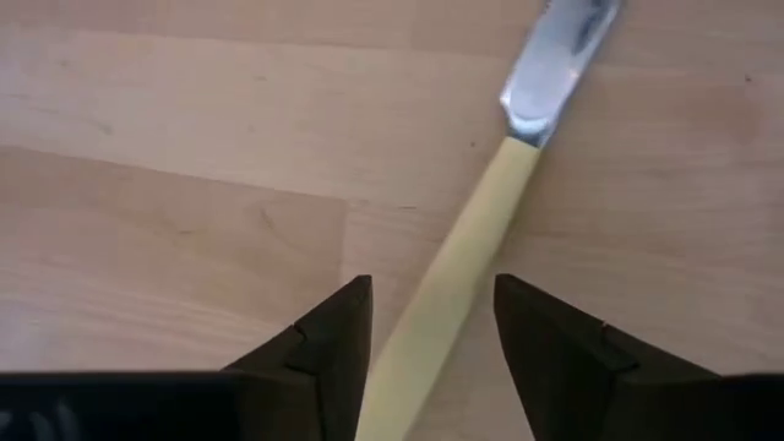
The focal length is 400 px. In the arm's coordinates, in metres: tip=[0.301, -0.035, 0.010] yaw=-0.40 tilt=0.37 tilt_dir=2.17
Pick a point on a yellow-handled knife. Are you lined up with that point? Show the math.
Yellow-handled knife: pixel (456, 262)
Going straight down, the gripper lands at: (437, 282)
Error right in the picture ~ 0.005 m
Error up in the picture ~ 0.006 m
Picture right, in the arm's axes = (cos(yaw), sin(yaw)) = (cos(-0.40), sin(-0.40)) = (0.921, -0.389)
Picture up, in the arm's axes = (-sin(yaw), cos(yaw)) = (0.389, 0.921)
Move = error right * picture right + error up * picture up = 0.005 * (0.921, -0.389) + 0.006 * (0.389, 0.921) = (0.007, 0.004) m
Goal = tip + move = (0.301, -0.035) + (0.007, 0.004) = (0.308, -0.031) m
Length of the move = sqrt(0.007**2 + 0.004**2) = 0.008 m
Lined up (within 0.02 m)? 0.008 < 0.02, so yes
